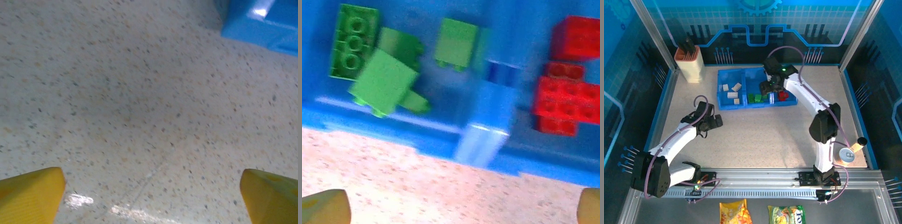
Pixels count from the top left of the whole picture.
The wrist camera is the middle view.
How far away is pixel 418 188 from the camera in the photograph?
0.896 feet

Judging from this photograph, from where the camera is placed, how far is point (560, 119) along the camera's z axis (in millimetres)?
242

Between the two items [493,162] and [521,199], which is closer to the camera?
[493,162]

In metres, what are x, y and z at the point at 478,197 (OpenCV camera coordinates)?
(0.026, 0.082, 0.274)

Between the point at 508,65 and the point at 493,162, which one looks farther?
the point at 493,162

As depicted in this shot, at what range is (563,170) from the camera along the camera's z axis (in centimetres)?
22.0

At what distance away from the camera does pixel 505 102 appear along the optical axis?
157 mm

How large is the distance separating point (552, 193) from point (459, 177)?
9.2cm

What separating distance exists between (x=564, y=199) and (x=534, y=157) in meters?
0.07

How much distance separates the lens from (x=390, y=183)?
273 millimetres

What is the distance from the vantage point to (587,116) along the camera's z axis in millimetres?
224

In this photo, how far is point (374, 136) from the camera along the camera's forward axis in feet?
0.71

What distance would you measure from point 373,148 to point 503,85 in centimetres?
16.2

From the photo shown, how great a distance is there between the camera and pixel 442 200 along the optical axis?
10.78 inches

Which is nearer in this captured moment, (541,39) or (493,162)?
(493,162)

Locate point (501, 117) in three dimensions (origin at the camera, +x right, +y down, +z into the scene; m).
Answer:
(0.028, 0.003, 0.157)

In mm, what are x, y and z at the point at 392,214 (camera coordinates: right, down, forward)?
(-56, 97, 275)

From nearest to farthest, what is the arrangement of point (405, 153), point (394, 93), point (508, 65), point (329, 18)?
1. point (508, 65)
2. point (394, 93)
3. point (329, 18)
4. point (405, 153)

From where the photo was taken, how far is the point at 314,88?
245 mm

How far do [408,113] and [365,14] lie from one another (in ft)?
0.32

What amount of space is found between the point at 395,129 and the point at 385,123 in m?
0.01

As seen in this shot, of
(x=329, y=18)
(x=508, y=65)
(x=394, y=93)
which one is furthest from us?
(x=329, y=18)

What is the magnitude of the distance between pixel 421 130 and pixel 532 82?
115 millimetres
